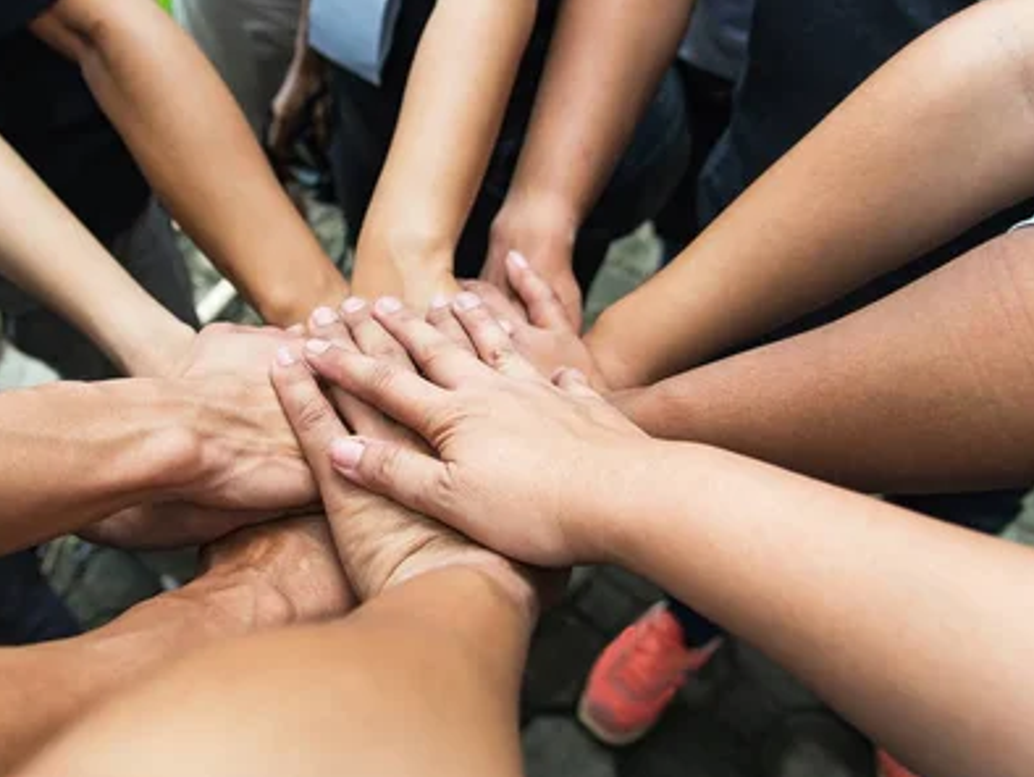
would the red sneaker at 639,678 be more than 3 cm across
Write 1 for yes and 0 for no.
1
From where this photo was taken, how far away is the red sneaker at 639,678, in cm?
The camera is 97.0 cm from the red sneaker at 639,678.
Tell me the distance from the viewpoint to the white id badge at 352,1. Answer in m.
The white id badge at 352,1 sits about 0.816 m away.
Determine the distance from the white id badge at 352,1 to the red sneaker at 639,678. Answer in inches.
That's roughly 26.8 in.
